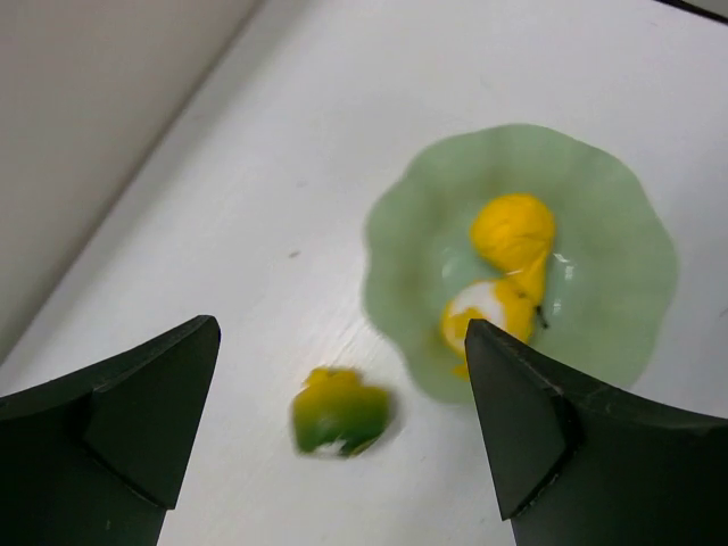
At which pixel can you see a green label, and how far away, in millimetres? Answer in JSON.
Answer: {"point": null, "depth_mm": null}
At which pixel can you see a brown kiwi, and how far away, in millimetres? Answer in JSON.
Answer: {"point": null, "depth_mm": null}
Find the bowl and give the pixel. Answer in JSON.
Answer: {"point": [397, 228]}
